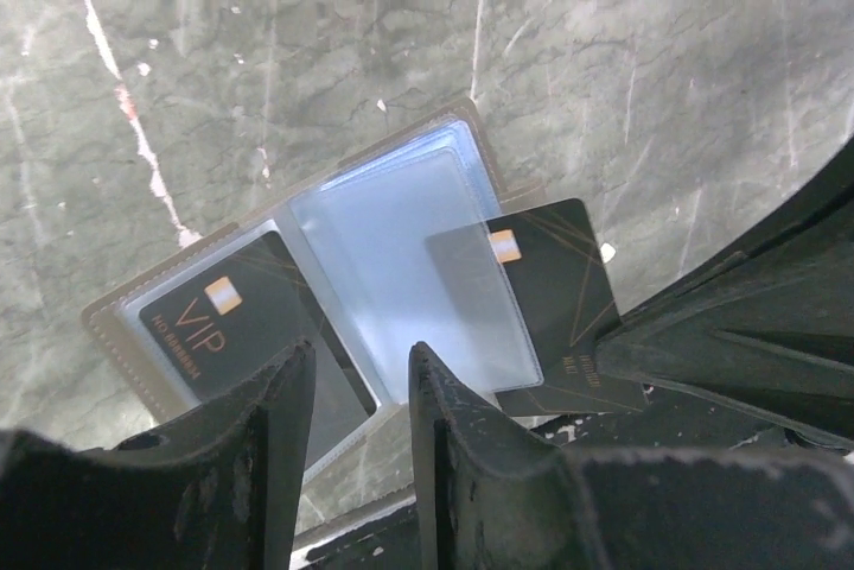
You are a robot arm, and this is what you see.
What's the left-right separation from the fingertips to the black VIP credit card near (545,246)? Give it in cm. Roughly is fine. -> Right: 6cm.
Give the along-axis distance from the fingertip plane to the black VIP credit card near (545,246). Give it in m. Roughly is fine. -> ~0.03m.
